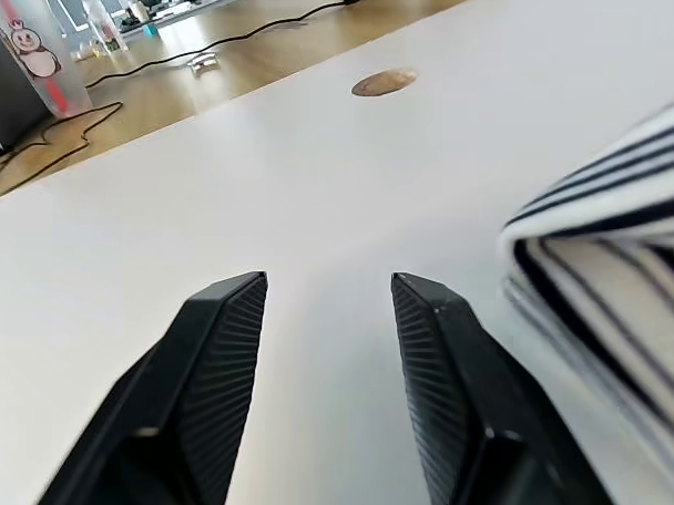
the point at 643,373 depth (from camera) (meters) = 0.074
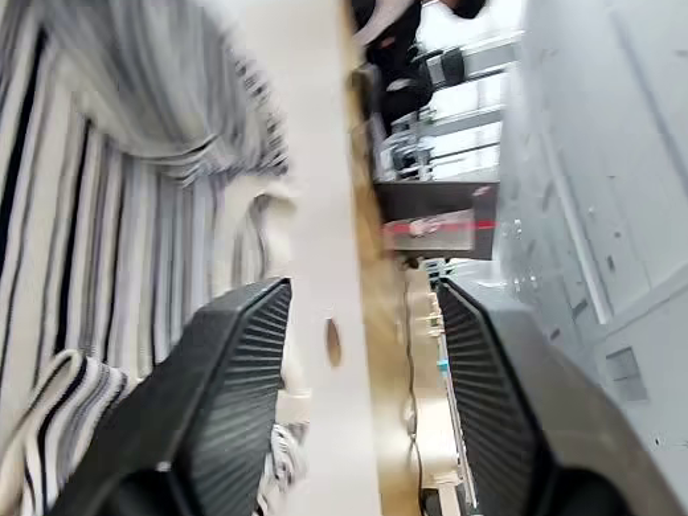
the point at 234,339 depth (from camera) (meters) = 0.072
